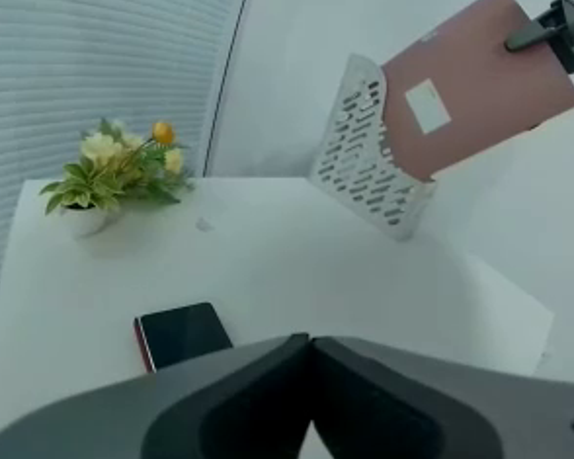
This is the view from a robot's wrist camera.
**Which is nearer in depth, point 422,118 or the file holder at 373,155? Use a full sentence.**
Of point 422,118 and the file holder at 373,155, the shallower in depth is point 422,118.

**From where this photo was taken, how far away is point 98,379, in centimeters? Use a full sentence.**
Looking through the camera, point 98,379 is about 21.4 cm away.

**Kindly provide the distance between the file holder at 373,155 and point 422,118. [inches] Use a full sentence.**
Measured point to point, the file holder at 373,155 and point 422,118 are 4.9 in apart.

